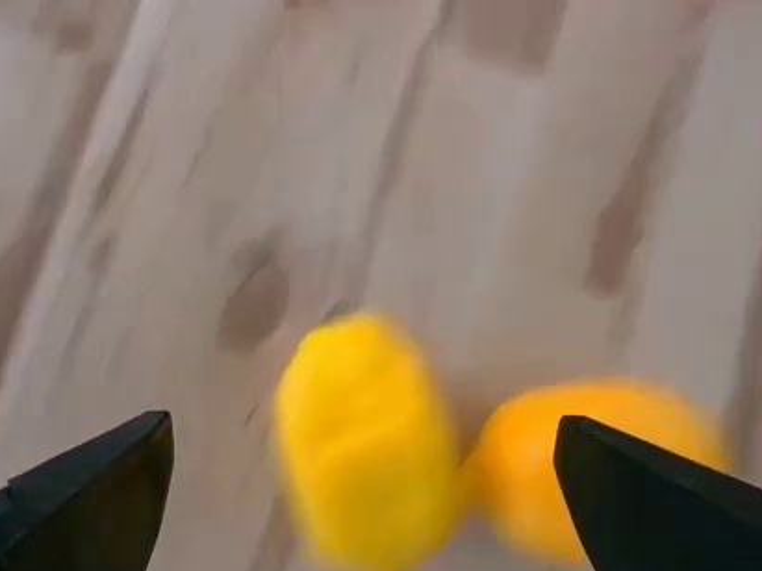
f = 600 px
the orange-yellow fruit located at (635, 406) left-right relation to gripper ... right
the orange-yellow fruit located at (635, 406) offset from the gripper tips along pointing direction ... 38 mm
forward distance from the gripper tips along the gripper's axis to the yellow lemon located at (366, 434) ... 28 mm
